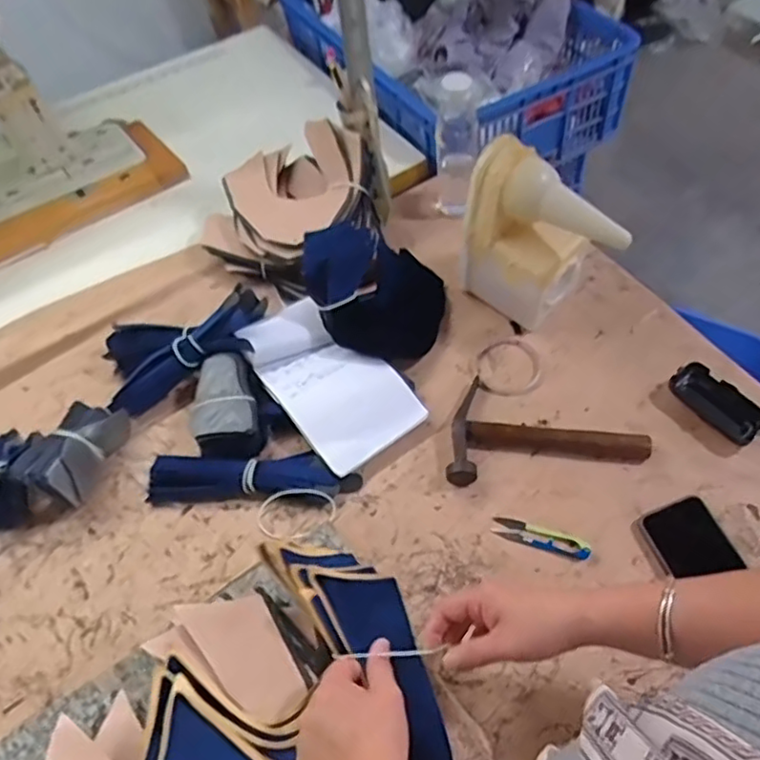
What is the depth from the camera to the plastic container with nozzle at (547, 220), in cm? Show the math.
Opposite edges: (496, 137), (624, 249)
Actual size parallel to the image plane ≈ 20.4 cm
Size in the image = sqrt((624 - 496)^2 + (249 - 137)^2) = 170 px
Focal length ≈ 630 px
Distance from the camera = focal length * actual size / size in the image = 630 * 20.4 / 170 = 75.6 cm
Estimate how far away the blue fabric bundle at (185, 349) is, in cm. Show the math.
Opposite edges: (108, 405), (267, 304)
Actual size parallel to the image plane ≈ 22.5 cm
Size in the image = sqrt((267 - 108)^2 + (405 - 304)^2) = 188 px
Distance from the camera = focal length * actual size / size in the image = 630 * 22.5 / 188 = 75.4 cm
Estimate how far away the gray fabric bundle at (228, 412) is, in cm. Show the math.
Opposite edges: (229, 352), (229, 459)
Actual size parallel to the image plane ≈ 12.2 cm
Size in the image = 459 - 352 = 107 px
Distance from the camera = focal length * actual size / size in the image = 630 * 12.2 / 107 = 71.8 cm
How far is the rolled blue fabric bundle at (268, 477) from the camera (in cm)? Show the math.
Opposite edges: (148, 480), (360, 476)
Actual size parallel to the image plane ≈ 23.1 cm
Size in the image = sqrt((360 - 148)^2 + (480 - 476)^2) = 212 px
Distance from the camera = focal length * actual size / size in the image = 630 * 23.1 / 212 = 68.6 cm
